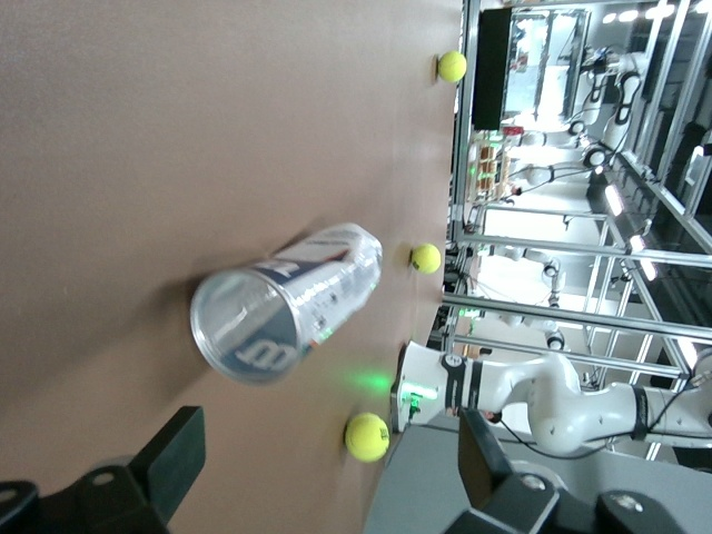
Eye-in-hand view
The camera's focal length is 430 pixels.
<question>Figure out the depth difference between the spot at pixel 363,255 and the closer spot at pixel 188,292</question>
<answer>It's 92mm farther away.</answer>
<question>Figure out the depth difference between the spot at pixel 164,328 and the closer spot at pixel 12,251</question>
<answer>It's 86mm farther away.</answer>
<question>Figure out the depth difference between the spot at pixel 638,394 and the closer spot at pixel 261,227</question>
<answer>It's 509mm farther away.</answer>
